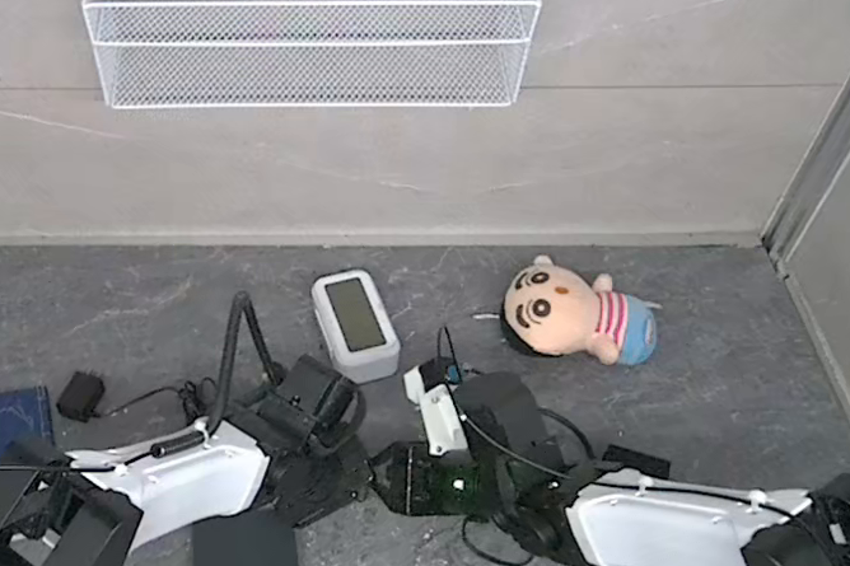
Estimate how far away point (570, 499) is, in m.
0.689
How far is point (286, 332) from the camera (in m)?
1.143
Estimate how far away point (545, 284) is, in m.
1.076
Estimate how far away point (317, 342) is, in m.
1.121
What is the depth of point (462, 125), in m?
1.138
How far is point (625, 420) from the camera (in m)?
1.065
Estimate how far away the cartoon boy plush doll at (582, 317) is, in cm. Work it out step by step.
Actual size: about 18.2 cm
Opposite edges: (504, 291), (660, 343)
Size in the image = sqrt((660 - 504)^2 + (343 - 291)^2) = 164 px
Focal length: about 930 px
Distance = focal length * actual size / size in the image = 930 * 18.2 / 164 = 103.2 cm
